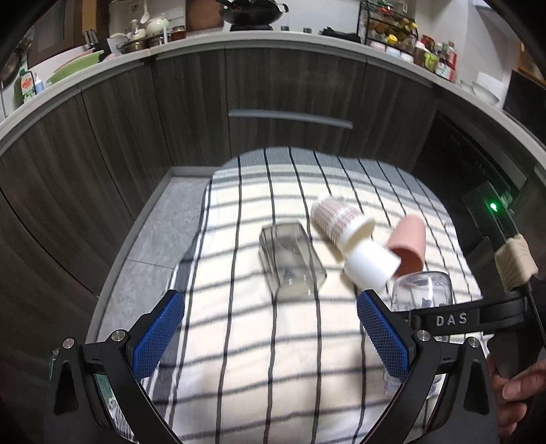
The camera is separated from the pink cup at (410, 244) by 25 centimetres.
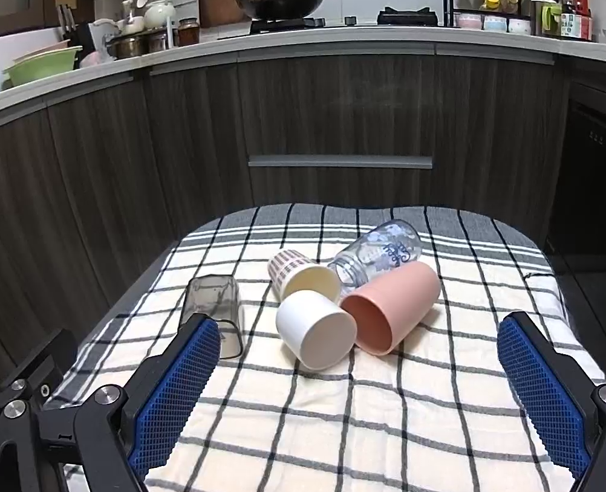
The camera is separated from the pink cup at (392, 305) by 35 centimetres.
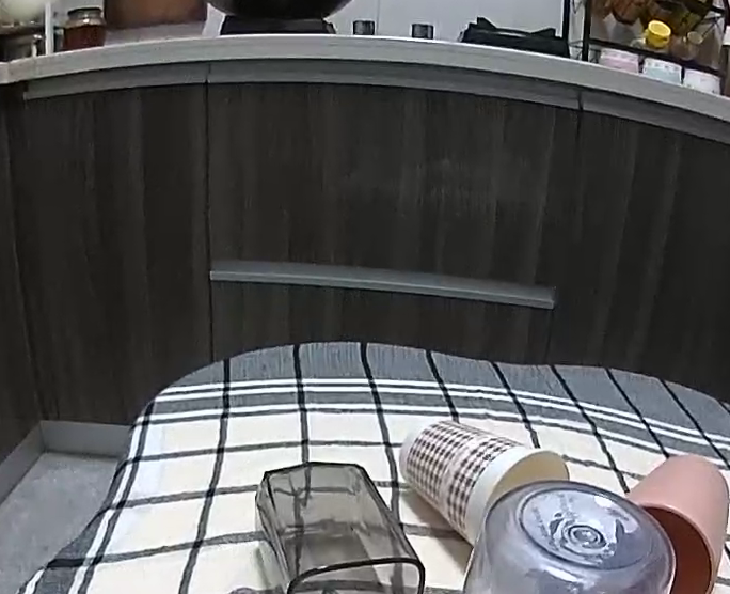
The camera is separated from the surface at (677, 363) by 110 centimetres.
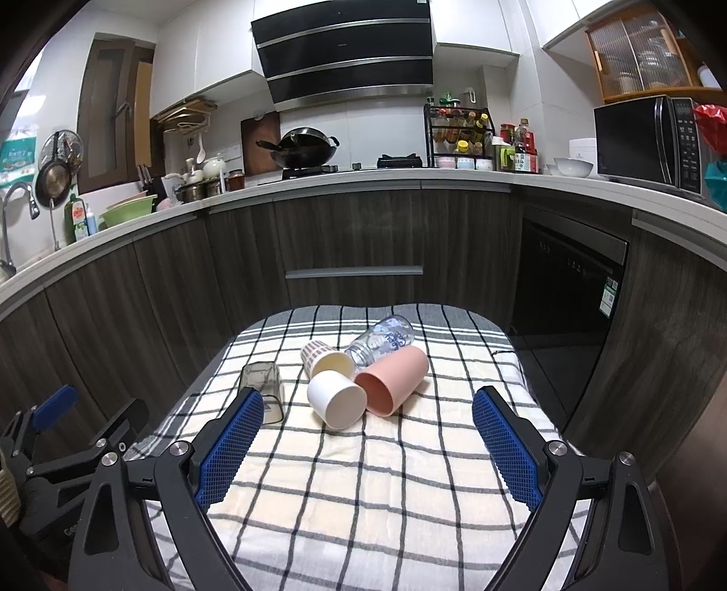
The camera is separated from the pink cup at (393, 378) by 36 centimetres.
